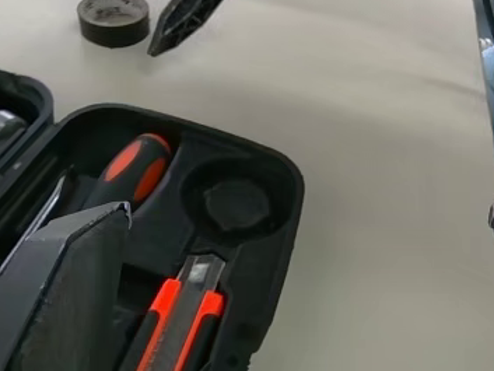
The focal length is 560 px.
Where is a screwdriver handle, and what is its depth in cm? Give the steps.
Position in the image: (136, 170)
Edge pixels: (110, 162), (150, 193)
Span in the image = √((150 - 110)² + (193 - 162)²) = 51 px
Physical span ≈ 2.6 cm
Depth = focal length × physical span / span in the image = 560 × 2.6 / 51 = 28.5 cm
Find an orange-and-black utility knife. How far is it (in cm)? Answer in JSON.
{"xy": [189, 303], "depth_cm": 24.0}
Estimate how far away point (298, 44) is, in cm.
42.2
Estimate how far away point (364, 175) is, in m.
0.33
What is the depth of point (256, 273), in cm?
24.9
